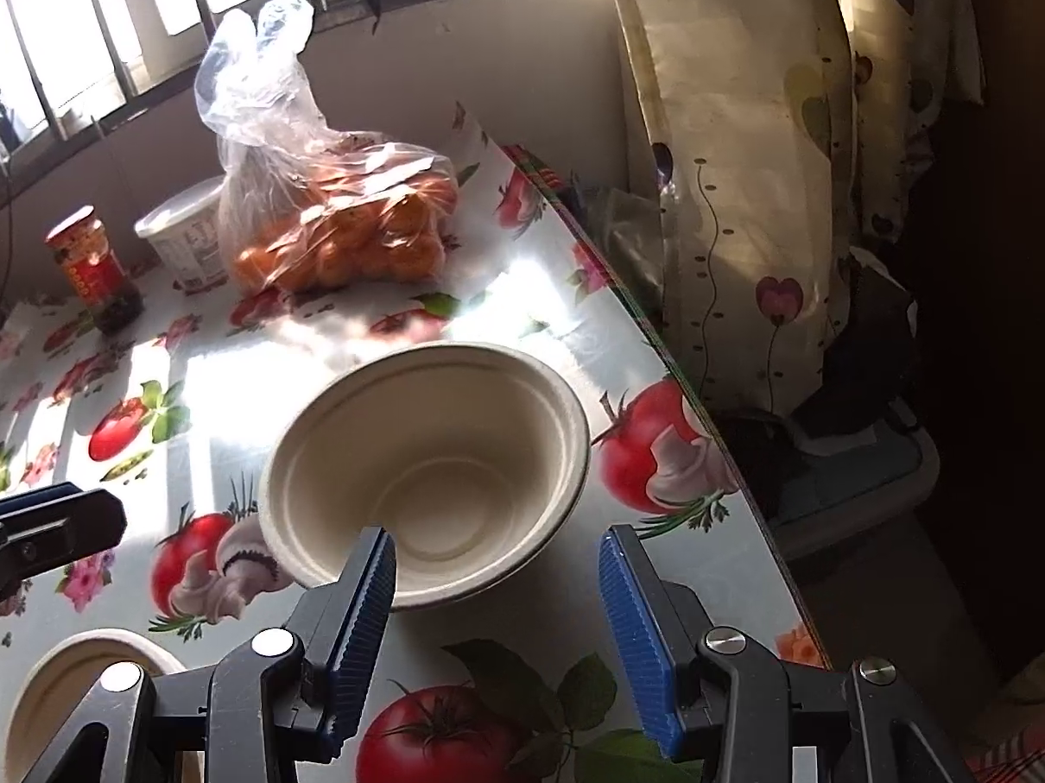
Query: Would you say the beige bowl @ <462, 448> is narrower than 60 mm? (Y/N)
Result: N
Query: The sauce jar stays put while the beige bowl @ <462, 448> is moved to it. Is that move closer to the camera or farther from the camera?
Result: farther
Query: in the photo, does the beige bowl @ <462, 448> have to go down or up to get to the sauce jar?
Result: up
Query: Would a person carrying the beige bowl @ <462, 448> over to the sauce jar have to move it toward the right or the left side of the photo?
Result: left
